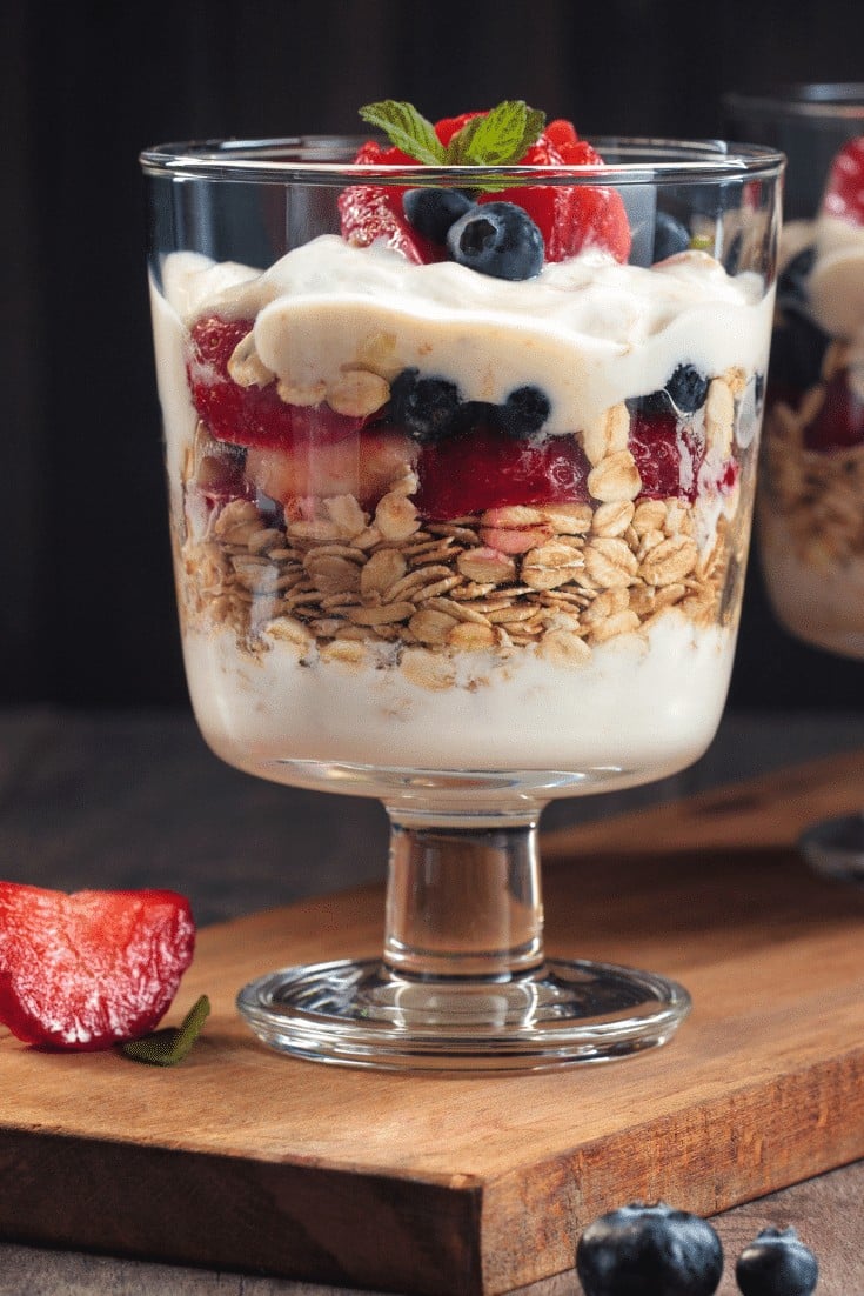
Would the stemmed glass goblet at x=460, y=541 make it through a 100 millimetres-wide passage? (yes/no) yes
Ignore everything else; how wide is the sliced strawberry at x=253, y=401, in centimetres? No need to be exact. Best guess: 2 centimetres.
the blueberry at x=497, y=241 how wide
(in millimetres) I'd put it at 14 millimetres.
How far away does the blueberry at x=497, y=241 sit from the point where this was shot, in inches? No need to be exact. That's 19 inches.
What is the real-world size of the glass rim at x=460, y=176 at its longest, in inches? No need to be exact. Approximately 4 inches.
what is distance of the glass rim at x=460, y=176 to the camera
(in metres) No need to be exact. Somewhere near 0.49 metres.
